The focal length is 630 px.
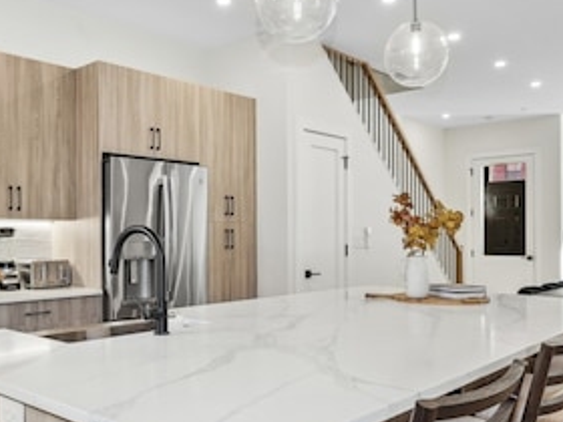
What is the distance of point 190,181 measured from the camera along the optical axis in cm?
464

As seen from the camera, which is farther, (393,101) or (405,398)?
(393,101)

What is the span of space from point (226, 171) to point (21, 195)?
1663mm

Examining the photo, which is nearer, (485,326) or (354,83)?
(485,326)

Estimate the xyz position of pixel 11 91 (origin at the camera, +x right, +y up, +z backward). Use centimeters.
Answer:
(-172, 76, -391)

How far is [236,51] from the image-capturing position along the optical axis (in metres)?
5.52

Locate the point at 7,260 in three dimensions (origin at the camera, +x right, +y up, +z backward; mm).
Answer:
(-1876, -338, -4163)

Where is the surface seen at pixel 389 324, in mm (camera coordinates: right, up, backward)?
(405, -437, -2439)

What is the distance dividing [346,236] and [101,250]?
100 inches

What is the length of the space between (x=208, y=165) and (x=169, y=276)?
0.96m

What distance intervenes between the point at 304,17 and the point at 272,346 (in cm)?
138

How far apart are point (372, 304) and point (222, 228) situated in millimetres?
2072

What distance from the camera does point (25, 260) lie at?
427 cm

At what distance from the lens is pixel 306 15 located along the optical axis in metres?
2.58

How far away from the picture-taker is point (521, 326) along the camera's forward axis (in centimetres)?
242

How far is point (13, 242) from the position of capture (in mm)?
4220

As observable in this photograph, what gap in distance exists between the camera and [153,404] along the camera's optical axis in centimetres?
122

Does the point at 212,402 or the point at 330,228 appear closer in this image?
the point at 212,402

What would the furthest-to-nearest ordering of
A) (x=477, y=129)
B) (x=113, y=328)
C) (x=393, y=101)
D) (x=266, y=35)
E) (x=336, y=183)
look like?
(x=477, y=129) > (x=393, y=101) > (x=336, y=183) > (x=266, y=35) > (x=113, y=328)

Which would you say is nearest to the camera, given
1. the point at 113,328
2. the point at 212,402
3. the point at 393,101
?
the point at 212,402

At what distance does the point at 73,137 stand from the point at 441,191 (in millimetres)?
7113

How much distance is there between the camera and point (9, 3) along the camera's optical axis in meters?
4.28

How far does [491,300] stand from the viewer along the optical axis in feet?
11.0
